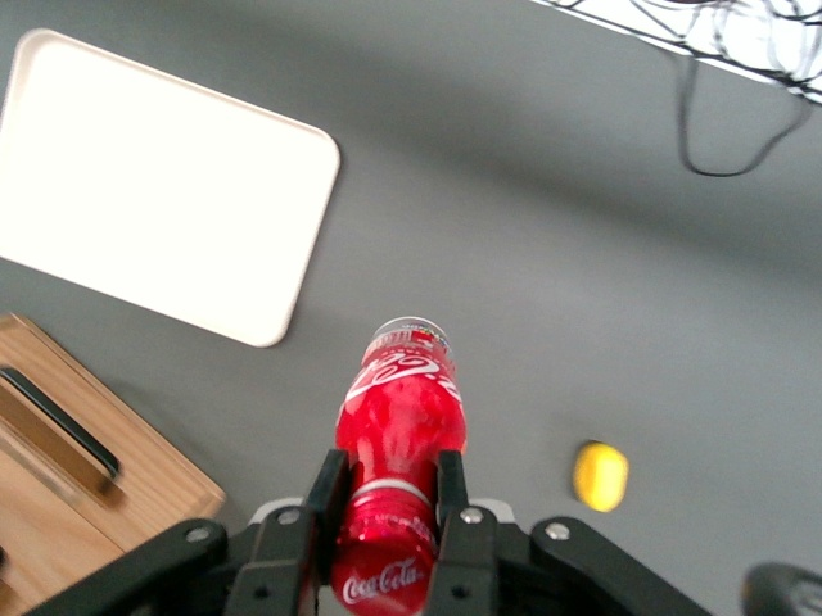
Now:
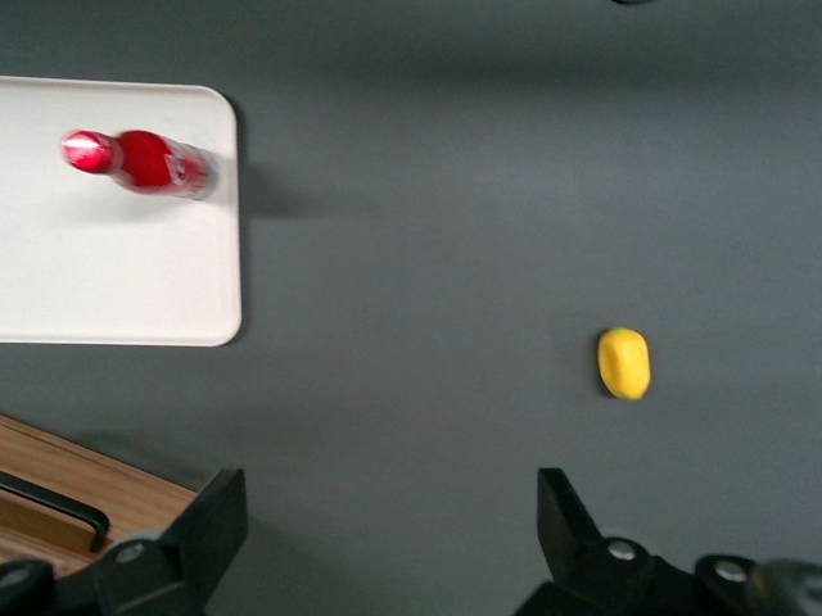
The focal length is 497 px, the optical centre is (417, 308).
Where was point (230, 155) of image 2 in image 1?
[325, 192]
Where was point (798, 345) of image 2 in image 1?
[758, 511]
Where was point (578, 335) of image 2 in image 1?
[567, 438]
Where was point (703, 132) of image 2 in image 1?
[731, 301]
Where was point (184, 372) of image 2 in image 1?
[219, 357]
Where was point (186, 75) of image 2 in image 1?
[311, 114]
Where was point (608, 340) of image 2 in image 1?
[590, 452]
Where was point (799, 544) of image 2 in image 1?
out of view
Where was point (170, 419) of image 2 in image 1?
[193, 392]
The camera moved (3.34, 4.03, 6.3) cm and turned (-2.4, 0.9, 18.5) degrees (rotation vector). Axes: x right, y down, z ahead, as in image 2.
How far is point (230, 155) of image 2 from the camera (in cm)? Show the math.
Match in image 1: (325, 192)
Lens distortion: small
With the camera's turn undone = (325, 192) rotated by (2.4, -0.9, -18.5) degrees = (280, 207)
Parallax in y = 207 − 155 = 52 px
Pixels from centre = 207 − 308 = -101 px
Depth = (focal length × move down − pixels from centre × move ahead) ÷ parallax = (497 × 4.03 − (-101) × 6.3) ÷ 52 = (2002.91 − (-636.3)) ÷ 52 = 2639.21 ÷ 52 = 50.8 cm
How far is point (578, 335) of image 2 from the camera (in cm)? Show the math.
Match in image 1: (567, 438)
Lens distortion: small
With the camera's turn undone = (567, 438) rotated by (2.4, -0.9, -18.5) degrees = (587, 364)
Parallax in y = 364 − 335 = 29 px
Pixels from centre = 364 − 308 = 56 px
Depth = (focal length × move down − pixels from centre × move ahead) ÷ parallax = (497 × 4.03 − 56 × 6.3) ÷ 29 = (2002.91 − 352.8) ÷ 29 = 1650.11 ÷ 29 = 56.9 cm
